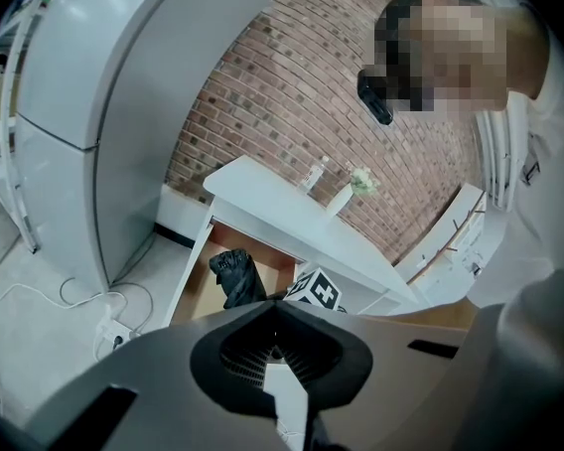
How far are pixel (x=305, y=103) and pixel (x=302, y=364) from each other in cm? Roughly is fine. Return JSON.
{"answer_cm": 92}
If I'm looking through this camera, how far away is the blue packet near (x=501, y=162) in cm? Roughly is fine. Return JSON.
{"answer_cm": null}
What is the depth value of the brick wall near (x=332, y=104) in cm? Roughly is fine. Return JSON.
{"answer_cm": 66}
